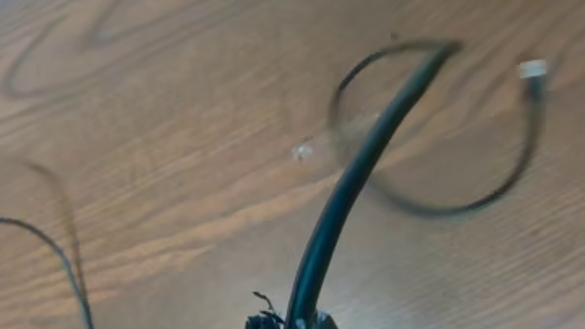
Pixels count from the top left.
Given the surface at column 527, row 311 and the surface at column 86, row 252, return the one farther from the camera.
The surface at column 86, row 252.
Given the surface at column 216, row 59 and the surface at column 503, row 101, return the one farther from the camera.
The surface at column 216, row 59.
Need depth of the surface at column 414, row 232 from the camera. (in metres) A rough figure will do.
0.43 meters.
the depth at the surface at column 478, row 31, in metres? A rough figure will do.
0.44 meters.
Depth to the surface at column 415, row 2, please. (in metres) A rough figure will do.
0.46 meters.
